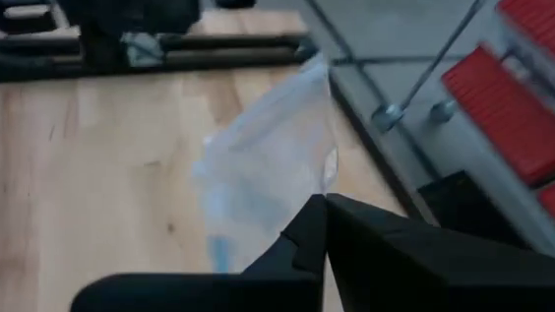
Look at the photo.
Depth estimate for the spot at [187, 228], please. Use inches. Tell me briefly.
The spot at [187, 228] appears at a camera distance of 15 in.

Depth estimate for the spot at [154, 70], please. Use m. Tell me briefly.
The spot at [154, 70] has a depth from the camera of 0.52 m.

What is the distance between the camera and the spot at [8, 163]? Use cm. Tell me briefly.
The range from the camera to the spot at [8, 163] is 39 cm.

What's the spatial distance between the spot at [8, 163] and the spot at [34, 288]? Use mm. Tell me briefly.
Straight-line distance, the spot at [8, 163] to the spot at [34, 288]: 160 mm.

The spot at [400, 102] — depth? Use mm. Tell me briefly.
The distance between the lens and the spot at [400, 102] is 1832 mm.

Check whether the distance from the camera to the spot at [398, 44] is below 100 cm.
no

